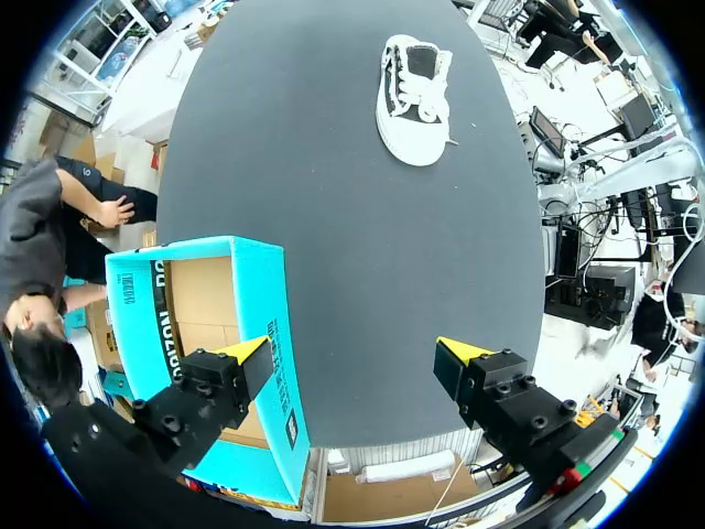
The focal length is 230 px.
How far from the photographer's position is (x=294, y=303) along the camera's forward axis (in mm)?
319

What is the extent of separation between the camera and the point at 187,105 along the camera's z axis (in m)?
0.31

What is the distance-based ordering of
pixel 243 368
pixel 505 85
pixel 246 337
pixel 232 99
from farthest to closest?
1. pixel 505 85
2. pixel 232 99
3. pixel 246 337
4. pixel 243 368

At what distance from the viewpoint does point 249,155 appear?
1.033 feet

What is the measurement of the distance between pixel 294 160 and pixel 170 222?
0.25 metres

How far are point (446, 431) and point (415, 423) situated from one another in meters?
0.08

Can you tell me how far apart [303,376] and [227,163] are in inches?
14.11

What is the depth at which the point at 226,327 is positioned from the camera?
30.8 cm

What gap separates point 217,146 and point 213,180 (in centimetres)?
6.4

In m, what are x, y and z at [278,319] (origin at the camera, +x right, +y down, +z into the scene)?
(-0.091, 0.072, 0.262)

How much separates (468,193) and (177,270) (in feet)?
1.58

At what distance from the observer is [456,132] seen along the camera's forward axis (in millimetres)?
320

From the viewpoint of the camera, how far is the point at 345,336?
0.32 m

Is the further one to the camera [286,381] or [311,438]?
[311,438]

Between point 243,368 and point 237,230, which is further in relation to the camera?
point 237,230

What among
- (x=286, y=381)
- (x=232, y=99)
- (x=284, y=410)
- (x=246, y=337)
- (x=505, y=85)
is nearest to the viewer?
(x=246, y=337)

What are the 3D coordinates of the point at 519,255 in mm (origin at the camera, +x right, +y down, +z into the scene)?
(280, -6, 325)

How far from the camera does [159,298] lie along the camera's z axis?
25.8 centimetres

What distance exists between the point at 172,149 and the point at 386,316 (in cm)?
49.5

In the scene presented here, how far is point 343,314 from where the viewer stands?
320mm

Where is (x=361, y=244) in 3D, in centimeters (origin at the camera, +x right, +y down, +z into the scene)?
(1.0, -2.0, 32.0)

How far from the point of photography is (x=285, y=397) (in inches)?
9.59

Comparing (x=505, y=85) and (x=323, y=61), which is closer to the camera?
(x=323, y=61)
